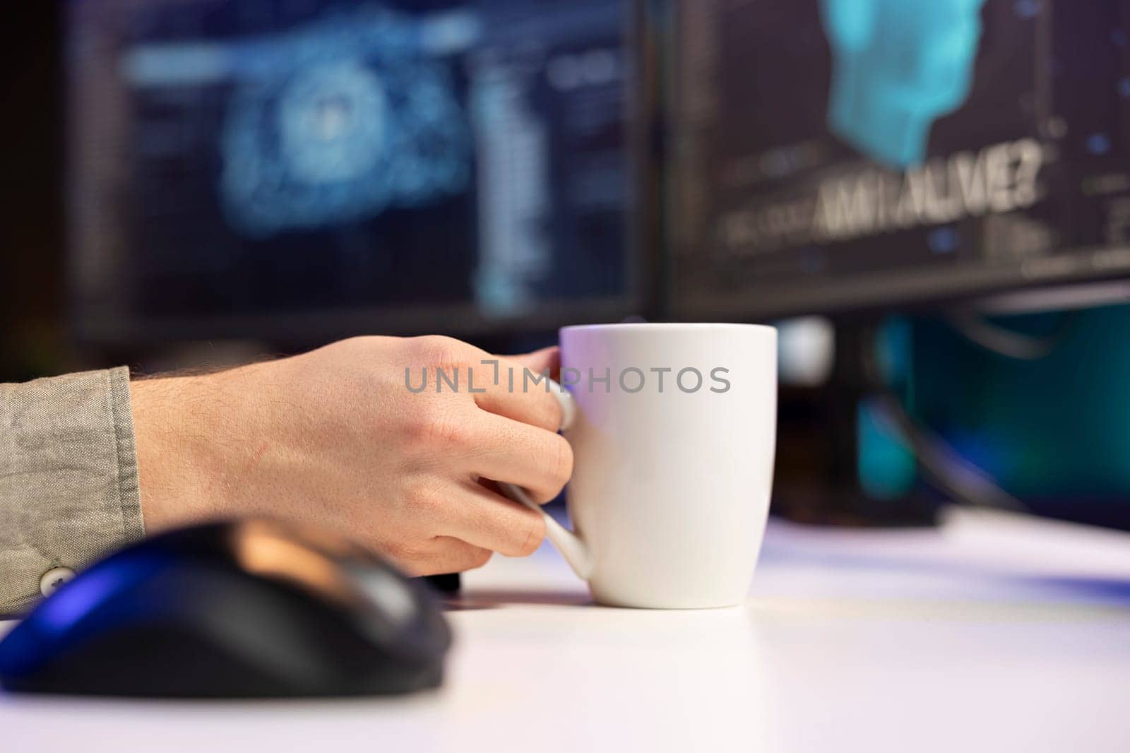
distance from camera to the white ceramic mug? -> 0.601 m
The mug handle is how far from the camera? -> 0.617 m
From where the camera is, is pixel (x=848, y=1) the more distant one compared to the mug rim? -> yep
Work out how far pixel (x=651, y=514) is from the camera's viewpoint. -> 0.604 m
Which object lies further away from the lens, pixel (x=395, y=617) or pixel (x=397, y=384)? -> pixel (x=397, y=384)
Measure pixel (x=397, y=384) to the white ceramic mug located at (x=667, y=459), straight line. -> 0.103 m
